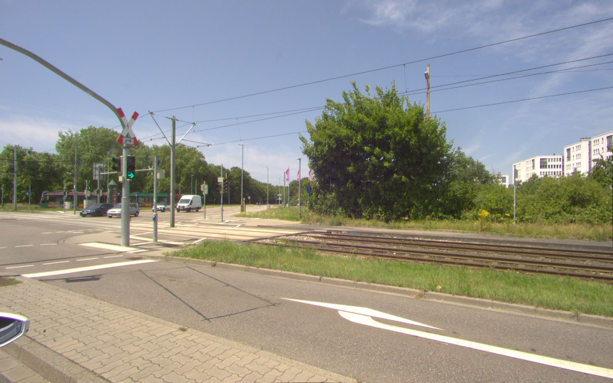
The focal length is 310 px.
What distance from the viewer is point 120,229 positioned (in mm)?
19161

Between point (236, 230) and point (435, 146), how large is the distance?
1417 cm

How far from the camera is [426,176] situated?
22.2 meters

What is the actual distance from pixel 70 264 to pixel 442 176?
2068 cm

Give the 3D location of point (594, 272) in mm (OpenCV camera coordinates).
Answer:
(7694, 1921, 8385)

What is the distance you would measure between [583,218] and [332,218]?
15090 millimetres

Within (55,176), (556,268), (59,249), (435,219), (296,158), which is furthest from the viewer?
(55,176)

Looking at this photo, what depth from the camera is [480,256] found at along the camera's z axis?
9.98 meters

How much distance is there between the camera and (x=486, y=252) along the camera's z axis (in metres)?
11.6

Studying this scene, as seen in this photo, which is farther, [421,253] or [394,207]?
[394,207]

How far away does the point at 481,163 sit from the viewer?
68.0m

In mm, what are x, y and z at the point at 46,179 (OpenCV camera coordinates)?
(-57625, -3794, 69403)

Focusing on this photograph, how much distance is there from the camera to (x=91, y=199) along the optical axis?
54730 millimetres

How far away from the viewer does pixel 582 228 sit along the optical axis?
1662 cm

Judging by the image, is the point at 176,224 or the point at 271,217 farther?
the point at 271,217

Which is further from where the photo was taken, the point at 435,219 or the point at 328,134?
the point at 328,134

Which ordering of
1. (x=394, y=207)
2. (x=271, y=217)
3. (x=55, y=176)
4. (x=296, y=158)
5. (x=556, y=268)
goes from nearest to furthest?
(x=556, y=268), (x=394, y=207), (x=296, y=158), (x=271, y=217), (x=55, y=176)

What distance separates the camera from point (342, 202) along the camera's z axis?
25572 mm

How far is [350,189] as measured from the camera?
24.6 m

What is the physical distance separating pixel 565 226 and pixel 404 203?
9147 millimetres

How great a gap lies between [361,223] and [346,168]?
14.6 feet

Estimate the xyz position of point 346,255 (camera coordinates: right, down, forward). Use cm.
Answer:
(138, 194, 1091)

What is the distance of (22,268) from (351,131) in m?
20.2
